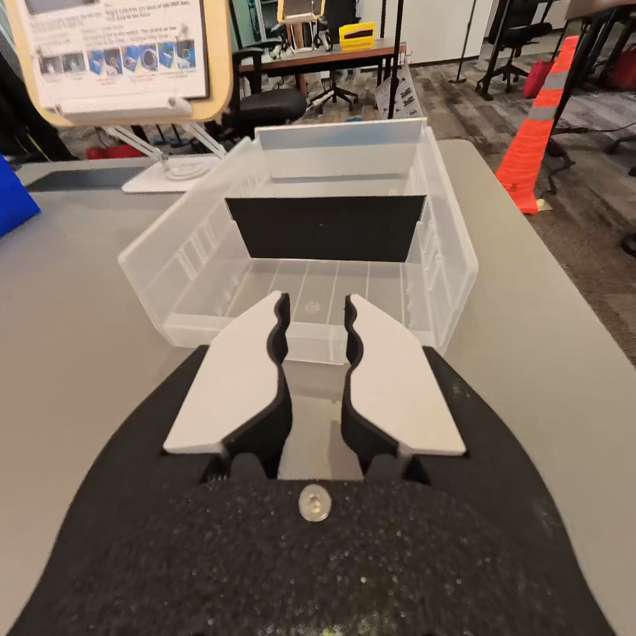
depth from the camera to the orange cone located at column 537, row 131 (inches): 52.7
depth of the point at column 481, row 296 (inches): 10.1
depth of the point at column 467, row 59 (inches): 191.6
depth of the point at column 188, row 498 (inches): 1.9
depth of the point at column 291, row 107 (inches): 58.9
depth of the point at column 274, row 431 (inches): 2.8
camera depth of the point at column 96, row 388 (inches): 9.0
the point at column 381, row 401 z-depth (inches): 2.9
